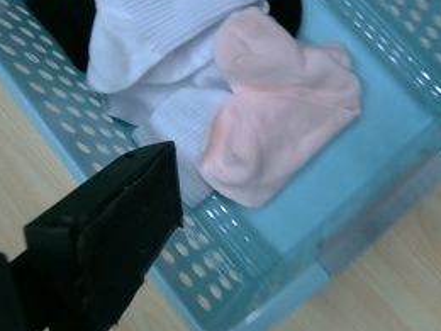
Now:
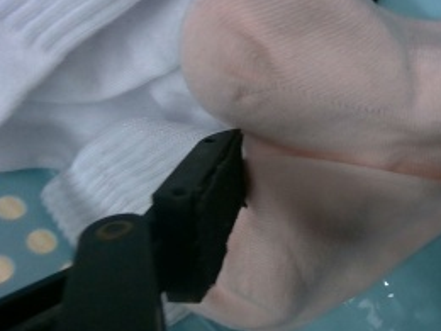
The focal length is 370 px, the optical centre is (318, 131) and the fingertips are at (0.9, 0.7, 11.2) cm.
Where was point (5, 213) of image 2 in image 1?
[119, 135]
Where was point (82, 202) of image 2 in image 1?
[155, 132]
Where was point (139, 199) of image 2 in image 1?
[184, 128]
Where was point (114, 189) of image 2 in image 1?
[172, 123]
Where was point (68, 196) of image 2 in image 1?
[148, 130]
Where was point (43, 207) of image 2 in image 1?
[133, 139]
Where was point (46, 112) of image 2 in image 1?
[140, 93]
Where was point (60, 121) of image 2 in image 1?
[144, 100]
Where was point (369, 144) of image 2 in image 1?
[288, 84]
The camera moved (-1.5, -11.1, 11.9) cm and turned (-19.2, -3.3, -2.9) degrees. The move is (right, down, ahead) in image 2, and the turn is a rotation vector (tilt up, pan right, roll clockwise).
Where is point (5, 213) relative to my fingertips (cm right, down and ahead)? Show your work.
Same point in image 1: (119, 135)
Lens distortion: small
Corrected for the turn = (119, 135) rotated by (19.2, 3.3, 2.9) degrees = (138, -2)
Shift in y = -2 - 213 = -215 px
Pixels from centre = -2 - 131 = -133 px
Depth = (focal length * move down - pixels from centre * move ahead) / shift = (370 * (-11.1) - (-133) * 11.9) / (-215) = (-4107 - (-1582.7)) / (-215) = -2524.3 / (-215) = 11.7 cm
Right of the camera = (x - centre x) * depth / focal length = (5 - 318) * 11.7 / 370 = -9.9 cm
Down from the camera = (y - centre y) * depth / focal length = (213 - 131) * 11.7 / 370 = 2.6 cm
Offset = (right, down, depth) - fingertips = (-9.9, 2.6, 11.7) - (0.9, 0.7, 11.2) = (-10.8, 1.9, 0.5) cm
Would the fingertips close on that exact spot? no
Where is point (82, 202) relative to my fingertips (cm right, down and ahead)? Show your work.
Same point in image 1: (155, 132)
Lens distortion: small
Corrected for the turn = (155, 132) rotated by (19.2, 3.3, 2.9) degrees = (174, -3)
Shift in y = -3 - 202 = -205 px
Pixels from centre = -3 - 131 = -134 px
Depth = (focal length * move down - pixels from centre * move ahead) / shift = (370 * (-11.1) - (-134) * 11.9) / (-205) = (-4107 - (-1594.6)) / (-205) = -2512.4 / (-205) = 12.3 cm
Right of the camera = (x - centre x) * depth / focal length = (82 - 318) * 12.3 / 370 = -7.8 cm
Down from the camera = (y - centre y) * depth / focal length = (202 - 131) * 12.3 / 370 = 2.4 cm
Offset = (right, down, depth) - fingertips = (-7.8, 2.4, 12.3) - (0.9, 0.7, 11.2) = (-8.7, 1.7, 1.1) cm
Would the fingertips close on that exact spot? no
